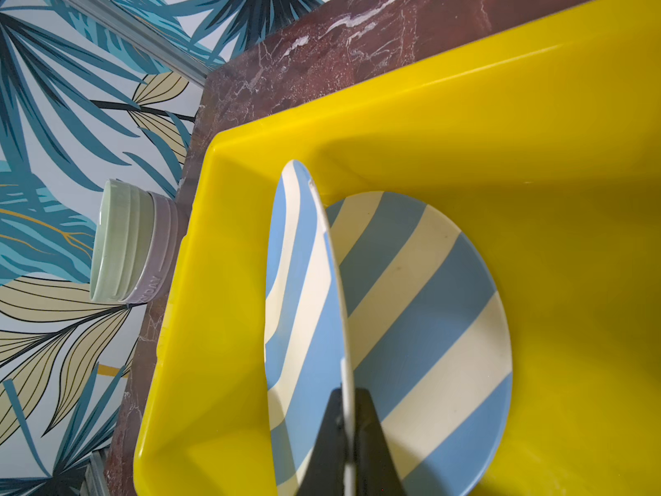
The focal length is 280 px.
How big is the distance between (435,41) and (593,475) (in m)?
0.275

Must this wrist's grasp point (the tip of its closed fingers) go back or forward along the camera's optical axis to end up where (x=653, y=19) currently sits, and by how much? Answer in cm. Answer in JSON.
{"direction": "back", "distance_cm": 3.2}

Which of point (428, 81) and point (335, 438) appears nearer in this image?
point (335, 438)

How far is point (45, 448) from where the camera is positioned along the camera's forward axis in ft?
1.723

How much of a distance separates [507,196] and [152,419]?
0.279 meters

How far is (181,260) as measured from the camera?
226mm

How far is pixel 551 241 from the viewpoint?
14.2 centimetres

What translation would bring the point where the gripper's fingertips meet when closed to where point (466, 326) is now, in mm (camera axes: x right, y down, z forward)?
(72, -7, 59)

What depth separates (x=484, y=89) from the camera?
0.096 meters

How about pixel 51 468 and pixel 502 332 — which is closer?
pixel 502 332

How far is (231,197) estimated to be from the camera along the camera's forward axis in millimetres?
238

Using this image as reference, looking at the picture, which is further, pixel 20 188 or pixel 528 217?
pixel 20 188

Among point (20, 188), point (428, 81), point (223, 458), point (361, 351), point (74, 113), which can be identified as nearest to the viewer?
point (428, 81)

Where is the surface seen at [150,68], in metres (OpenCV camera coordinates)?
(-0.344, -0.325, 0.558)

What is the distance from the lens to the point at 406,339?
178 millimetres

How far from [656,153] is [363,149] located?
0.129 meters

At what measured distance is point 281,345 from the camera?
19.3 centimetres

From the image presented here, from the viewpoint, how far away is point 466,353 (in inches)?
5.97

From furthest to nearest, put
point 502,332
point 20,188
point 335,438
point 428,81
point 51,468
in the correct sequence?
point 51,468 → point 20,188 → point 502,332 → point 428,81 → point 335,438

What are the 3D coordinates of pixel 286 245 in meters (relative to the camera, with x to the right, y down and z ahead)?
(-0.028, -0.002, 0.183)

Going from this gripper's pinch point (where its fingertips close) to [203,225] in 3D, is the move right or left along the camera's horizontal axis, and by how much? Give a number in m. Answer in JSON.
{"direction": "left", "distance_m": 0.103}

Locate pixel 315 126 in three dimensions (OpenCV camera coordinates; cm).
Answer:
(-0.7, -6.2, 15.2)

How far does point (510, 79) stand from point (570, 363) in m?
0.126

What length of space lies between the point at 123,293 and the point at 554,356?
0.453 meters

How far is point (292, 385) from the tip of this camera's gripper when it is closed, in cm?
8.2

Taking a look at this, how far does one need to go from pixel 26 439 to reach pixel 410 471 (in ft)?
2.215

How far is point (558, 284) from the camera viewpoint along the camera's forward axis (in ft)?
0.450
